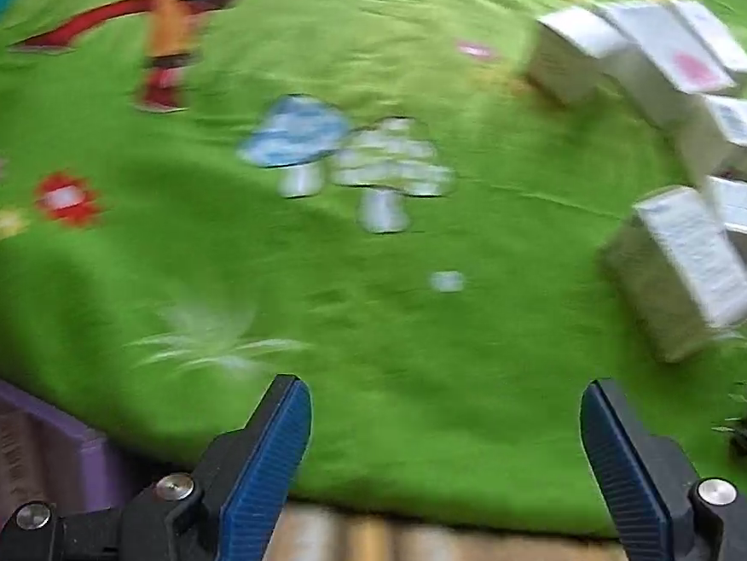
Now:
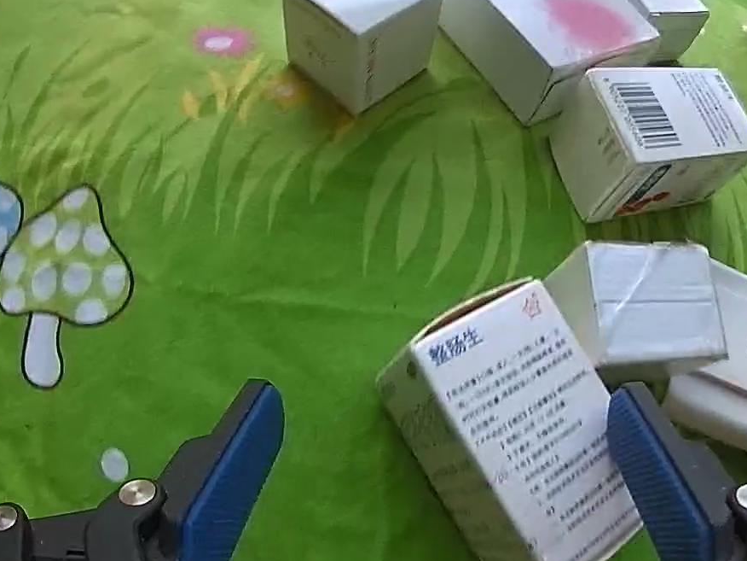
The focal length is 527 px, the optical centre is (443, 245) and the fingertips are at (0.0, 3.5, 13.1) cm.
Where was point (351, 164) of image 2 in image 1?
[571, 133]
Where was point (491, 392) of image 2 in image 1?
[682, 232]
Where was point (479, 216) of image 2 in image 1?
[642, 172]
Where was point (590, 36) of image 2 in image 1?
[698, 78]
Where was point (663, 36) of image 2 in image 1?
[736, 84]
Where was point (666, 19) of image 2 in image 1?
[737, 74]
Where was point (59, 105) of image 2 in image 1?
[362, 65]
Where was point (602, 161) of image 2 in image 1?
[711, 144]
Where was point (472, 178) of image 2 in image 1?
[634, 151]
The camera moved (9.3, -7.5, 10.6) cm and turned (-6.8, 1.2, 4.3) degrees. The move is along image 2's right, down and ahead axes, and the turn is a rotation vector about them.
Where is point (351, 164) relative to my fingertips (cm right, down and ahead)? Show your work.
Match in image 1: (571, 133)
Lens distortion: small
With the camera's turn undone = (571, 133) rotated by (6.8, -1.2, -4.3) degrees = (552, 57)
Disparity in x = 552 - 351 = 201 px
Pixels from centre = 552 - 443 = 109 px
Depth = (focal length · move right - pixels from centre · move ahead) / disparity = (527 · 9.3 - 109 · 10.6) / 201 = (4901.1 - 1155.4) / 201 = 3745.7 / 201 = 18.6 cm
Right of the camera = (x - centre x) · depth / focal length = (351 - 443) · 18.6 / 527 = -3.2 cm
Down from the camera = (y - centre y) · depth / focal length = (164 - 245) · 18.6 / 527 = -2.9 cm
Offset = (right, down, depth) - fingertips = (-3.2, -2.9, 18.6) - (0.0, 3.5, 13.1) = (-3.2, -6.4, 5.5) cm
Would closing now pinch that exact spot? no
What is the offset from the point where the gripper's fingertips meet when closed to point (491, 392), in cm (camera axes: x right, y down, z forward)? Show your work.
Match in image 1: (682, 232)
Lens distortion: large, but it has little effect on this depth
With the camera's turn undone = (682, 232) rotated by (6.8, -1.2, -4.3) degrees = (668, 152)
Disparity in y = 152 - 392 = -240 px
Pixels from centre = 152 - 245 = -93 px
Depth = (focal length · move down - pixels from centre · move ahead) / disparity = (527 · (-7.5) - (-93) · 10.6) / (-240) = (-3952.5 - (-985.8)) / (-240) = -2966.7 / (-240) = 12.4 cm
Right of the camera = (x - centre x) · depth / focal length = (491 - 443) · 12.4 / 527 = 1.1 cm
Down from the camera = (y - centre y) · depth / focal length = (392 - 245) · 12.4 / 527 = 3.5 cm
Offset = (right, down, depth) - fingertips = (1.1, 3.5, 12.4) - (0.0, 3.5, 13.1) = (1.1, 0.0, -0.7) cm
Would closing now pinch that exact spot? yes
